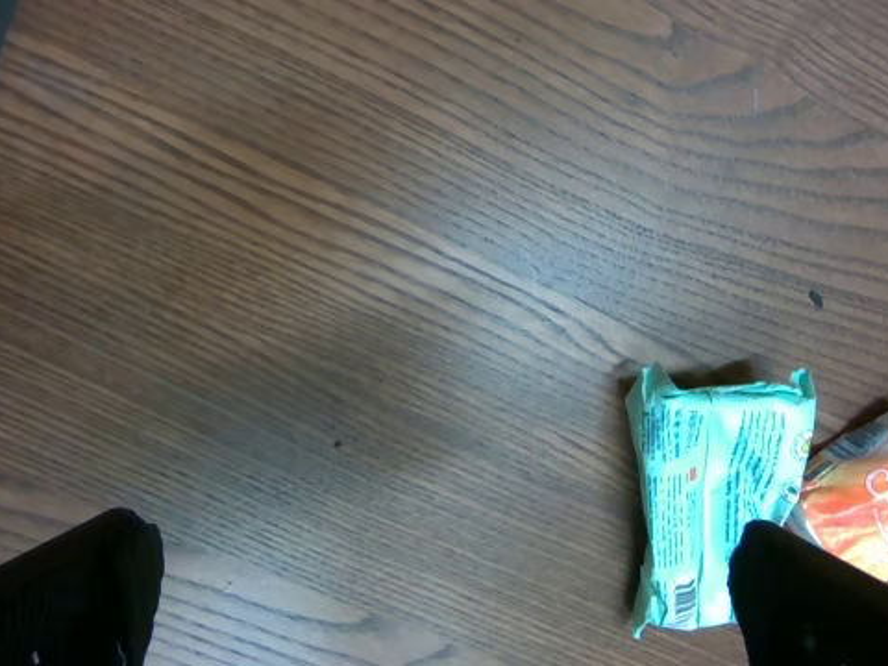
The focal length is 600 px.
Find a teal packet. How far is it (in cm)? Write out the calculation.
Pixel: (724, 435)
Endpoints: (644, 501), (797, 496)
Apparent span = √((797 - 644)² + (501 - 496)²) = 153 px
True span ≈ 6.5 cm
Depth = focal length · true span / apparent span = 600 · 6.5 / 153 = 25.5 cm
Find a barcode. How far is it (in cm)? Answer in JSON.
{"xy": [687, 589], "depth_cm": 25.1}
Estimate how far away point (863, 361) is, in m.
0.273
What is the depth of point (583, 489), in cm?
26.7
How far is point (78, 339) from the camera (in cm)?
24.1
